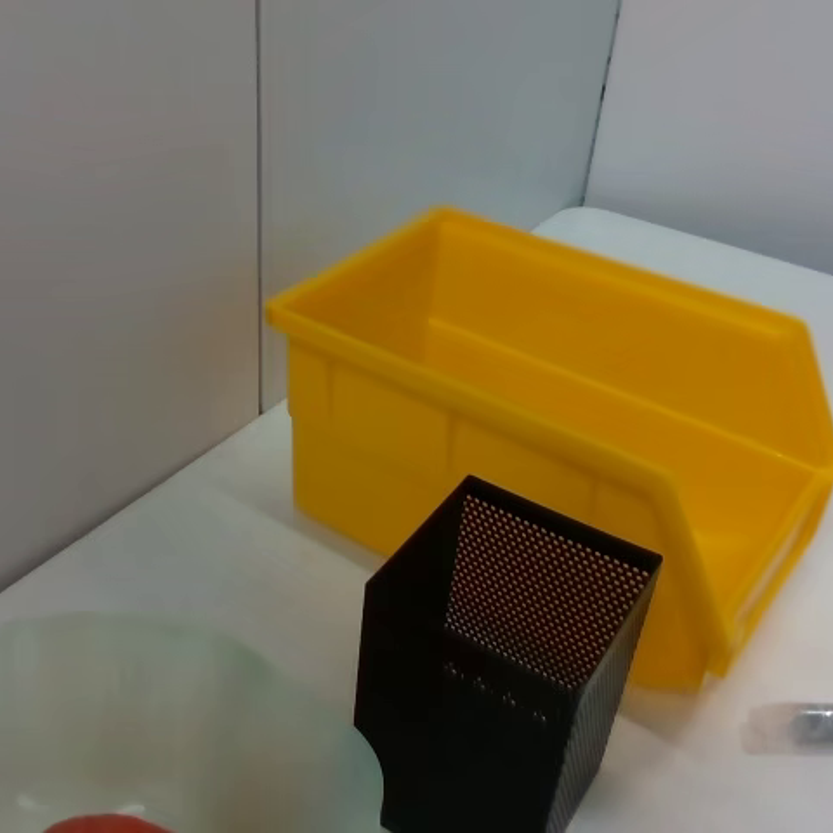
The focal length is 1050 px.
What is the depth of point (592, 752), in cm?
36.4
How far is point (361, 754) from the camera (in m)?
0.340
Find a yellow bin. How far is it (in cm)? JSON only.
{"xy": [651, 406], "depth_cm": 49.8}
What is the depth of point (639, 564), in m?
0.347
